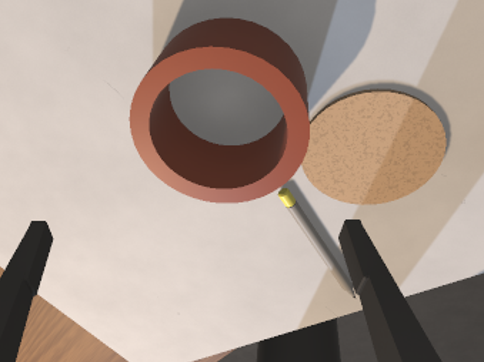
The TCP must translate sideways to align with the roll of tape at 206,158, by 8 mm to the right.
Moving straight along its axis, the tool tip reaches the level of the pen after 96 mm.
The straight-line distance between the gripper tips and the surface at 92,9 is 168 mm.
Comparing the coaster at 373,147 with the surface at 9,146, the fingertips are nearer to the coaster.
The side of the gripper that the pen is on is the right.
